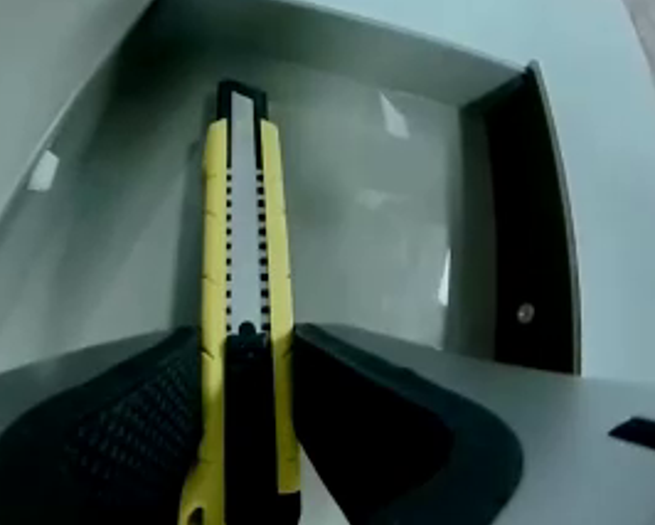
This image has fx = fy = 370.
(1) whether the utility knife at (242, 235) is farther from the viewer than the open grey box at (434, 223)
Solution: no
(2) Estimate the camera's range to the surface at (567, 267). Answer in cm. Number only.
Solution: 11.7
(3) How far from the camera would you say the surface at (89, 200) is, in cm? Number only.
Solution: 11.7
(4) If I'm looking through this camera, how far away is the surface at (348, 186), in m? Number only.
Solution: 0.146
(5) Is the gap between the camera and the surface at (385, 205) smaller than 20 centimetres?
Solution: yes
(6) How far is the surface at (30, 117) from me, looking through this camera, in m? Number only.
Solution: 0.075
